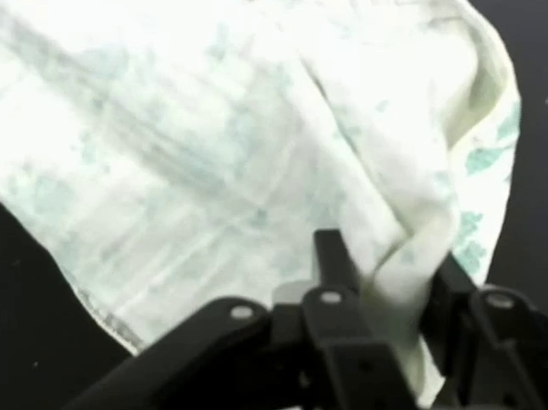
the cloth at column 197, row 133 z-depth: 0.171 metres
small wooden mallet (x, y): not in this picture
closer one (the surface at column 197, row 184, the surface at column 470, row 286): the surface at column 470, row 286
